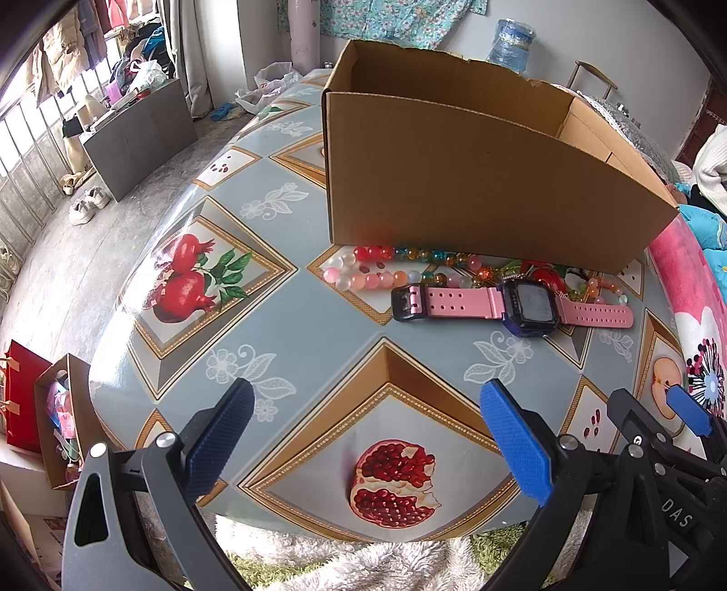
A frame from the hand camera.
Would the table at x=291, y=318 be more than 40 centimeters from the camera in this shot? no
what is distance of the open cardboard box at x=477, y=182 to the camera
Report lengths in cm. Depth: 15.5 centimeters.
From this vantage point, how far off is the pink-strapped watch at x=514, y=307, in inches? The depth is 6.7 inches.
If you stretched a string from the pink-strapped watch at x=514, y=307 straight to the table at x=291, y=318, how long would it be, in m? approx 0.149 meters
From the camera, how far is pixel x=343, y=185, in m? I'd estimate 0.157 meters.
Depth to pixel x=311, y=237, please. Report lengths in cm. About 20.8 centimeters from the camera.
